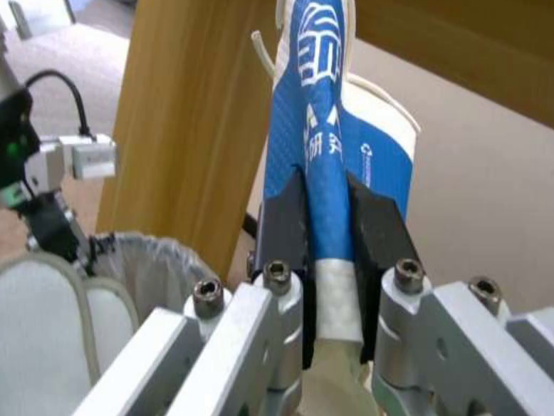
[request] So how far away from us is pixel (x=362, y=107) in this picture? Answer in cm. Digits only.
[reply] 15.4
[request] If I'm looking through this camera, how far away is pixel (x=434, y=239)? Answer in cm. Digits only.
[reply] 89.8
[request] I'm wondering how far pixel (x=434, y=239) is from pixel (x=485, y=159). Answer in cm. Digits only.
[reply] 19.6
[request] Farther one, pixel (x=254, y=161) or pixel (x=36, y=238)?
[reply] pixel (x=254, y=161)
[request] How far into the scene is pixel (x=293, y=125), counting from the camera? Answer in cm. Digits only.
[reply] 14.3
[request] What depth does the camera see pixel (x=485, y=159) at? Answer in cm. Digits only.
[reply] 82.3
